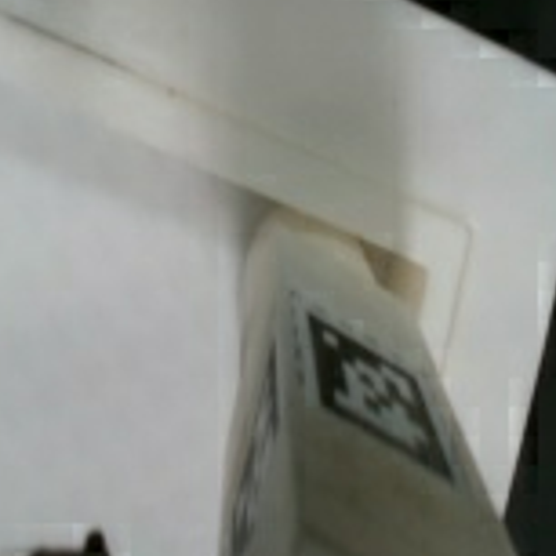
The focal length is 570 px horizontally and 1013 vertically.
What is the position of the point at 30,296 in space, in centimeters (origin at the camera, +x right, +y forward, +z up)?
(-5.9, 14.1, -0.2)

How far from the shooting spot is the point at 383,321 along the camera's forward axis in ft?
0.304

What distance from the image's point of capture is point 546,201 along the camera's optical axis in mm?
117

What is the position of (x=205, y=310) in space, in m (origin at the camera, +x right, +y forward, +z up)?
(-0.018, 0.144, -0.005)

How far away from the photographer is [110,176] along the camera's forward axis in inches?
5.40

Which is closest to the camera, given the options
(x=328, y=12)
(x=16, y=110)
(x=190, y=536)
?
(x=328, y=12)

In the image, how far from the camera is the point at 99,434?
14.9cm

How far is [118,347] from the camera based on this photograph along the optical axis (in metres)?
0.145

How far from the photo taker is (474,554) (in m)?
0.067

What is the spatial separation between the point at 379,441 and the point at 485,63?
6.0 centimetres

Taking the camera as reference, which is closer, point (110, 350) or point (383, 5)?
point (383, 5)

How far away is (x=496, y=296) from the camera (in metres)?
0.120

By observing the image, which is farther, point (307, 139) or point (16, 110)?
point (16, 110)

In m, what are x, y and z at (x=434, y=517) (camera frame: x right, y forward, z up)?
(0.019, 0.068, -0.016)

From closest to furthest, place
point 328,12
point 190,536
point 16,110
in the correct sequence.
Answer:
1. point 328,12
2. point 16,110
3. point 190,536

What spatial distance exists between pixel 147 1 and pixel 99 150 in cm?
3.7

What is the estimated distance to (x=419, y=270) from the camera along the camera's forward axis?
11.9 centimetres

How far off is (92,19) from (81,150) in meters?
0.033

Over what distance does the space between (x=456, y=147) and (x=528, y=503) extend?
77 millimetres

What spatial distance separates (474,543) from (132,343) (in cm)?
9.7

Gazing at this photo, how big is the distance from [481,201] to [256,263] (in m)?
0.048

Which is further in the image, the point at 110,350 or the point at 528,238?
the point at 110,350

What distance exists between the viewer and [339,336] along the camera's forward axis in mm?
81
